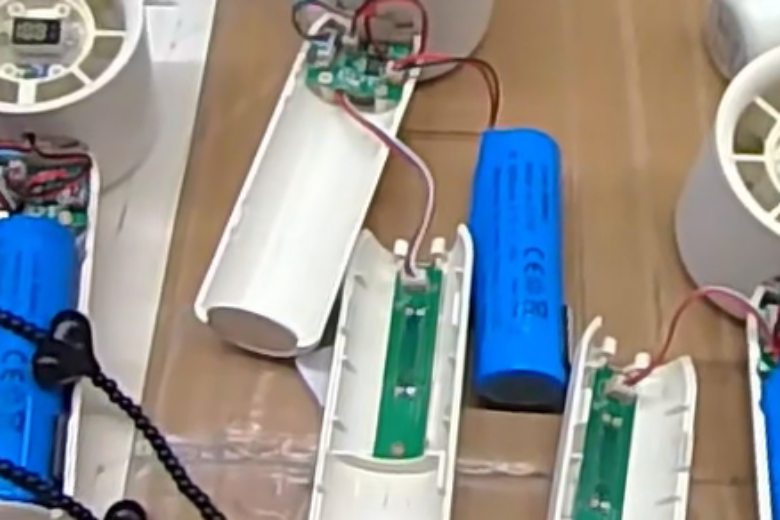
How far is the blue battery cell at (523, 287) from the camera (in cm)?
28.8
